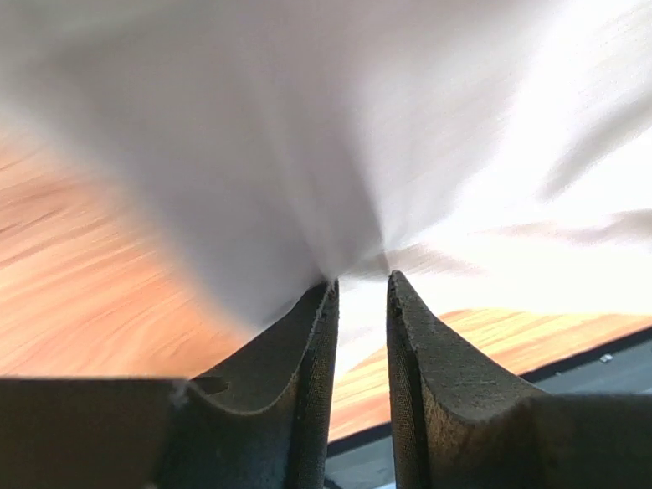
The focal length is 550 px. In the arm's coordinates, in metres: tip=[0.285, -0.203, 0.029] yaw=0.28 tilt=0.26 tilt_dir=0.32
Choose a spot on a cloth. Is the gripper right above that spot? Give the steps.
Cloth: at (529, 101)
Where the gripper would land: (345, 226)
Offset right in the picture: about 0.048 m
Offset up in the picture: about 0.038 m
Picture right, in the arm's axes = (cos(yaw), sin(yaw)) = (cos(0.28), sin(0.28)) = (0.961, 0.276)
Picture up, in the arm's axes = (-sin(yaw), cos(yaw)) = (-0.276, 0.961)
Move = offset right * picture right + offset up * picture up = 0.048 * (0.961, 0.276) + 0.038 * (-0.276, 0.961) = (0.036, 0.050) m
Target = tip + move = (0.285, -0.203) + (0.036, 0.050) = (0.321, -0.153) m
Length of the move = sqrt(0.036^2 + 0.050^2) = 0.062 m
Lined up (within 0.02 m)? 0.062 >= 0.02, so no
